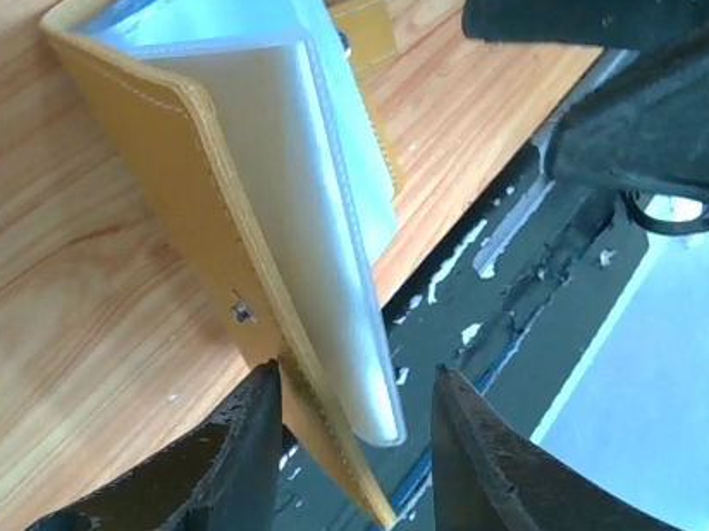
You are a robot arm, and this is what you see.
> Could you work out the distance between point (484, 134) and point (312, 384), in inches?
7.0 in
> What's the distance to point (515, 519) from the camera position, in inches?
3.0 in
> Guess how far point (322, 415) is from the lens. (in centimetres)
14.5 cm
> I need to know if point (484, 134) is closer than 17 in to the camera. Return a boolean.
true
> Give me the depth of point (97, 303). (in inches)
7.2 in
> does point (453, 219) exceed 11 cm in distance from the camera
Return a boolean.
true
